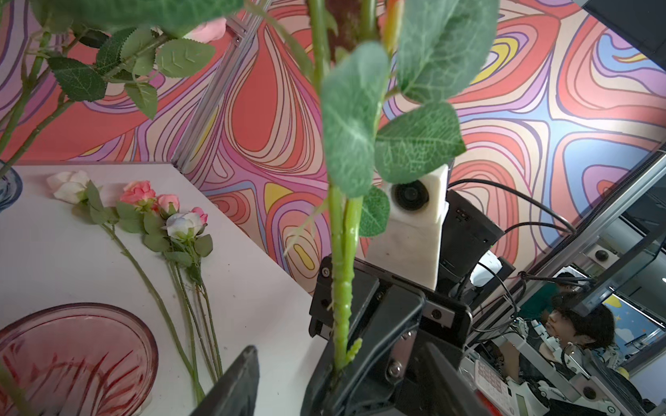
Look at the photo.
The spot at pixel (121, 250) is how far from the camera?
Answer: 53.0 cm
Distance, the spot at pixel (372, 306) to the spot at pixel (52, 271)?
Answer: 53.5 cm
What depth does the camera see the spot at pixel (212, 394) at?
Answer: 7.2 cm
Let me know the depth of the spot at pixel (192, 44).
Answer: 28.0 cm
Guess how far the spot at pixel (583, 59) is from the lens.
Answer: 60.2 cm
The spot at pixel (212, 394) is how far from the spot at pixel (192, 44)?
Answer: 31.2 cm
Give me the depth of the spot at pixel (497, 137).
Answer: 66.6 cm
